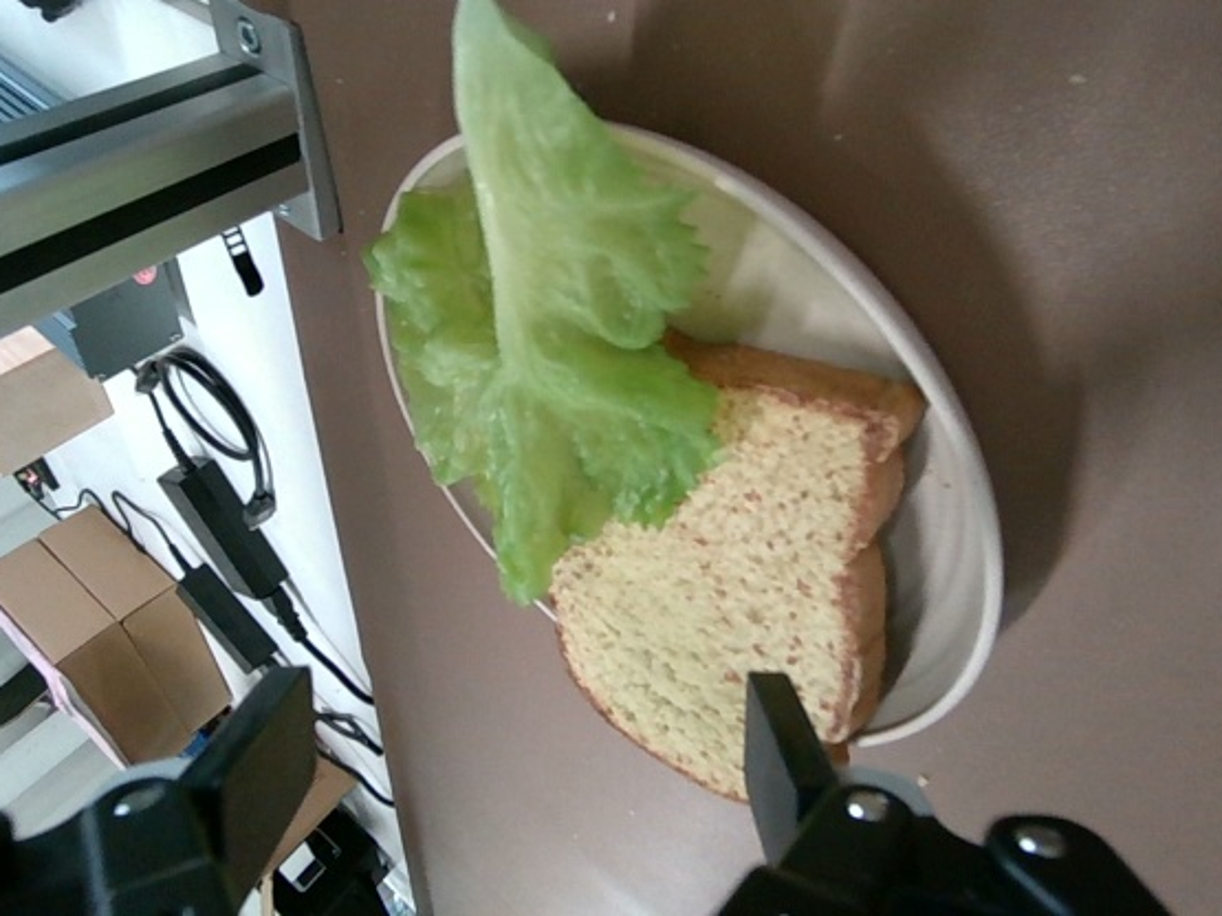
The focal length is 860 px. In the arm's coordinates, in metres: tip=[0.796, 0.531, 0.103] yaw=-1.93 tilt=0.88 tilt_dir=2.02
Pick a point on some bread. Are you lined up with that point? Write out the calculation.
Bread: pixel (751, 589)
Spot straight below the gripper: (736, 483)
Error right in the picture ≈ 0.011 m
Error up in the picture ≈ -0.028 m
Picture right, in the arm's axes = (cos(yaw), sin(yaw)) = (cos(-1.93), sin(-1.93)) = (-0.352, -0.936)
Picture up, in the arm's axes = (-sin(yaw), cos(yaw)) = (0.936, -0.352)
Move = error right × picture right + error up × picture up = 0.011 × (-0.352, -0.936) + (-0.028) × (0.936, -0.352) = (-0.030, 0.000) m
Target = tip + move = (0.796, 0.531) + (-0.030, 0.000) = (0.766, 0.531) m
Distance to move = √((-0.030)² + 0.000²) = 0.030 m
Lined up (within 0.02 m)? 0.030 ≥ 0.02, so no
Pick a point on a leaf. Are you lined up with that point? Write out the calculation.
Leaf: pixel (544, 366)
Spot straight below the gripper: (736, 483)
Error right in the picture ≈ -0.040 m
Error up in the picture ≈ 0.031 m
Picture right, in the arm's axes = (cos(yaw), sin(yaw)) = (cos(-1.93), sin(-1.93)) = (-0.352, -0.936)
Picture up, in the arm's axes = (-sin(yaw), cos(yaw)) = (0.936, -0.352)
Move = error right × picture right + error up × picture up = -0.040 × (-0.352, -0.936) + 0.031 × (0.936, -0.352) = (0.043, 0.027) m
Target = tip + move = (0.796, 0.531) + (0.043, 0.027) = (0.839, 0.558) m
Distance to move = √(0.043² + 0.027²) = 0.051 m
Lined up (within 0.02 m)? 0.051 ≥ 0.02, so no
